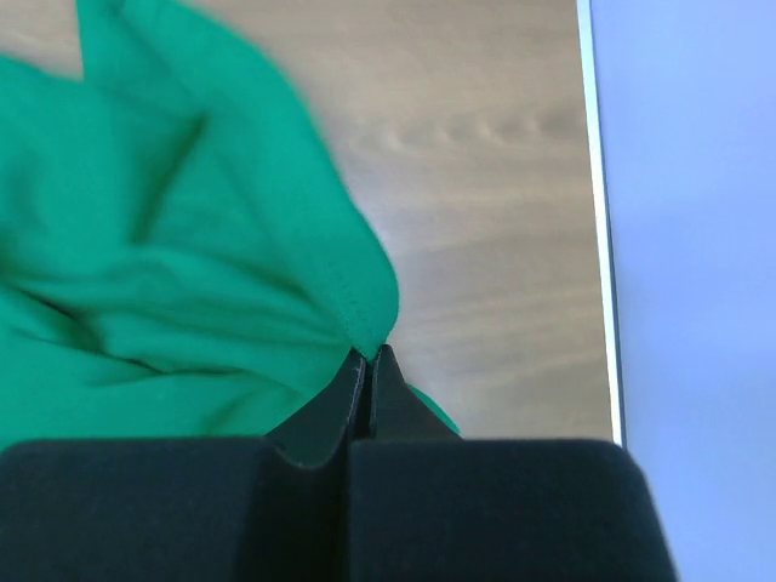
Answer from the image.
1. How far to the left or right of where the gripper is pointing is the green cloth @ (195, 272)? Report lengths in centimetres.
left 7.9cm
2. How far back from the lens is the green cloth @ (195, 272)? Report lengths in centimetres.
20.9cm
